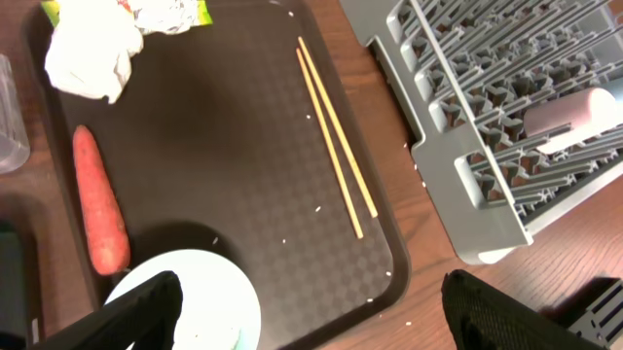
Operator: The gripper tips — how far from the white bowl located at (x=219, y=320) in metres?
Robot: ~0.224 m
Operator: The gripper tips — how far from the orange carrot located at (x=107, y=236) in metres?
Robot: ~0.237 m
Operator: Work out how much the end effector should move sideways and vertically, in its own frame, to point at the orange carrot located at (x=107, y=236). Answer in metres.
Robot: left by 0.170 m / down by 0.088 m
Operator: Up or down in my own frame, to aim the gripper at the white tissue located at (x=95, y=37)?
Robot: up
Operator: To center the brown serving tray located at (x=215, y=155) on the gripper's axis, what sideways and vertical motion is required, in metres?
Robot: left by 0.103 m / down by 0.054 m
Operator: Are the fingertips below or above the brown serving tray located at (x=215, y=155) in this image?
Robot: below
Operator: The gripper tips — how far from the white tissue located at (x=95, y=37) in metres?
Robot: ~0.330 m
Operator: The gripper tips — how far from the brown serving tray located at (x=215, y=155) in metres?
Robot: ~0.262 m
